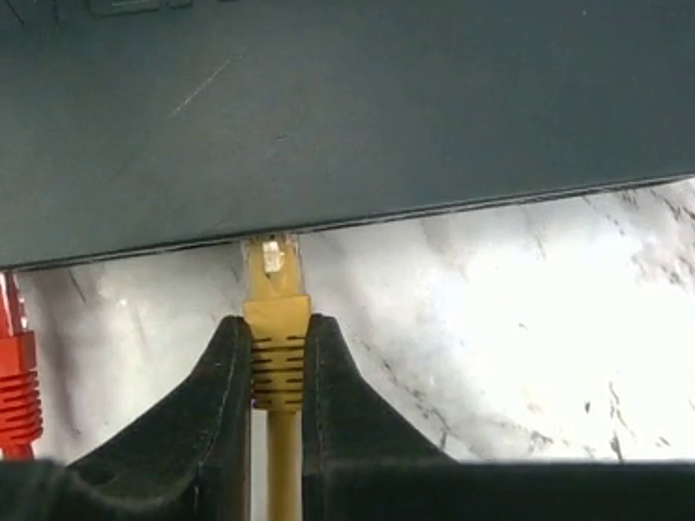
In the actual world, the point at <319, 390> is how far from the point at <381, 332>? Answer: 64mm.
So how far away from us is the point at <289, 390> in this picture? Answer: 103mm.
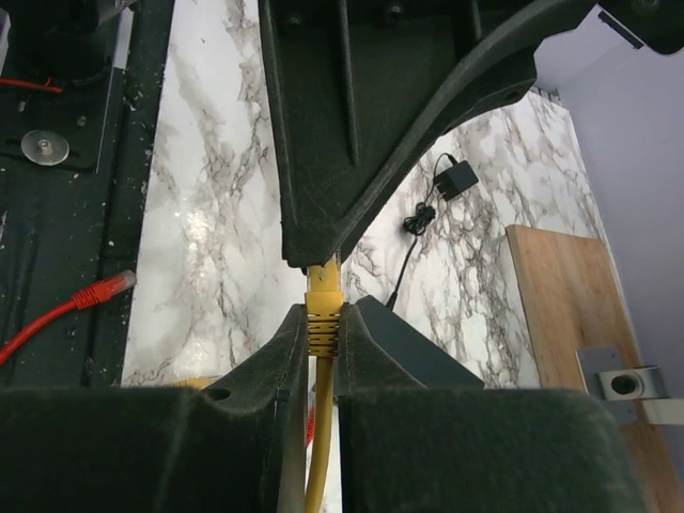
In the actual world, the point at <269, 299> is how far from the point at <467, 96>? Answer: 263mm.
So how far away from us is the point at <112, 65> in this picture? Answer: 367mm.
